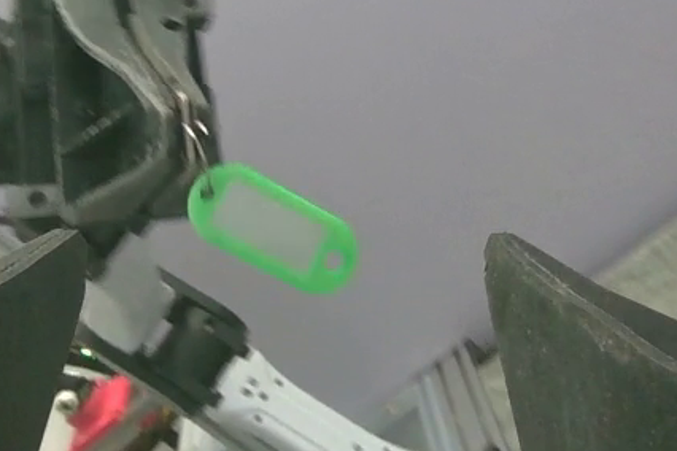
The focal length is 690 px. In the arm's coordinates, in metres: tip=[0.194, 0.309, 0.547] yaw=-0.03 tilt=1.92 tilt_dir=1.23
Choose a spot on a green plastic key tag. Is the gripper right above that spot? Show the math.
Green plastic key tag: at (274, 229)
Spot straight below the gripper: below the image
Error right in the image ≈ -0.009 m
Error up in the image ≈ 0.025 m
Image right, in the arm's axes = (cos(yaw), sin(yaw)) = (cos(-0.03), sin(-0.03)) = (1.000, -0.030)
Image up, in the arm's axes = (-sin(yaw), cos(yaw)) = (0.030, 1.000)
Move = error right × image right + error up × image up = -0.009 × (1.000, -0.030) + 0.025 × (0.030, 1.000) = (-0.008, 0.025) m
Target = tip + move = (0.194, 0.309) + (-0.008, 0.025) = (0.186, 0.334) m
Distance to move = √((-0.008)² + 0.025²) = 0.026 m
Lined up (within 0.02 m)? 0.026 ≥ 0.02, so no
